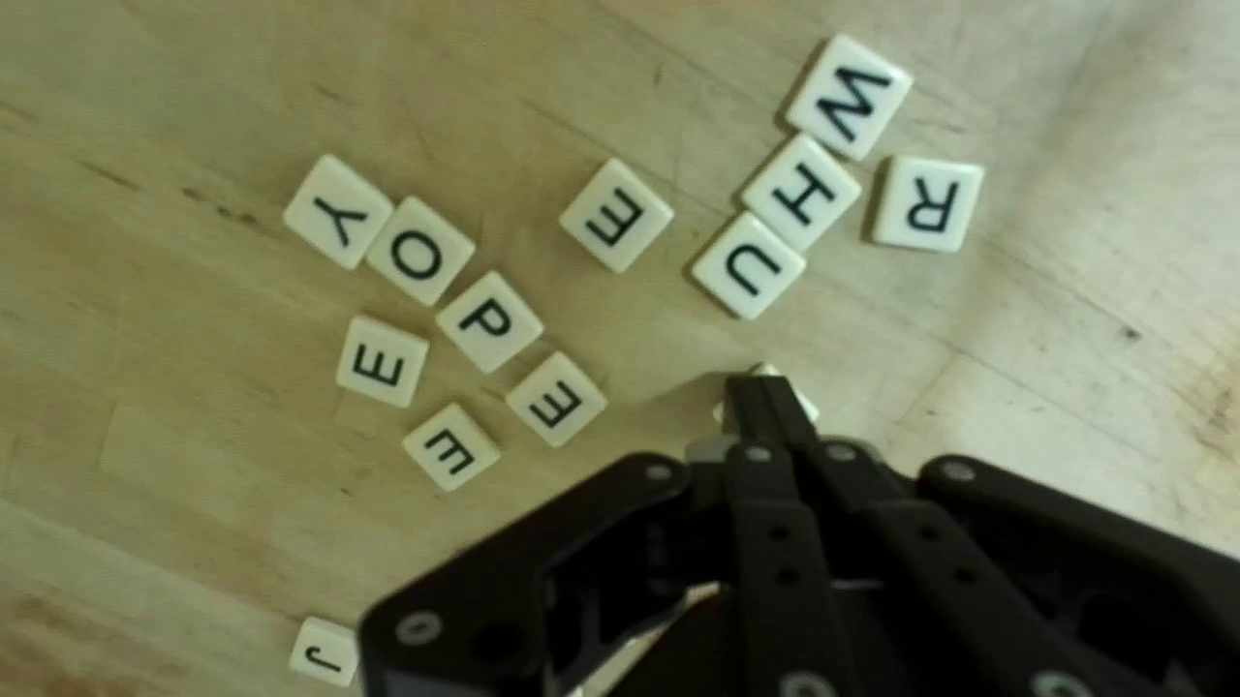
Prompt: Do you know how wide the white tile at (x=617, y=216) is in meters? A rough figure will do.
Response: 0.02

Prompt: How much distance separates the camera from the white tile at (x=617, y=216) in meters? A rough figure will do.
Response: 0.16

